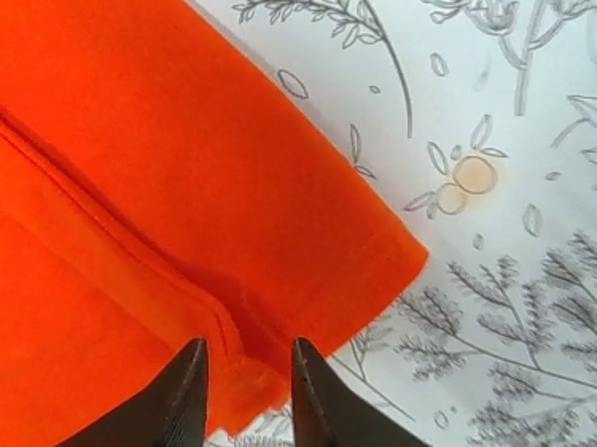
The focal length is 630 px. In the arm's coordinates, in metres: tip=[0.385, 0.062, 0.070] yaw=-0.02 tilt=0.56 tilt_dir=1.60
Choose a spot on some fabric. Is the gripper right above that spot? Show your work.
Fabric: pixel (21, 177)
Spot straight below the gripper: (256, 281)
Error right in the image: about -0.071 m
Error up in the image: about 0.034 m
Image right, in the arm's axes = (cos(yaw), sin(yaw)) = (cos(-0.02), sin(-0.02)) = (1.000, -0.020)
Image up, in the arm's axes = (-sin(yaw), cos(yaw)) = (0.020, 1.000)
Move = error right * image right + error up * image up = -0.071 * (1.000, -0.020) + 0.034 * (0.020, 1.000) = (-0.070, 0.035) m
Target = tip + move = (0.385, 0.062) + (-0.070, 0.035) = (0.315, 0.097) m
Distance to move = sqrt((-0.070)^2 + 0.035^2) = 0.078 m
Lined up (within 0.02 m)? 0.078 >= 0.02, so no
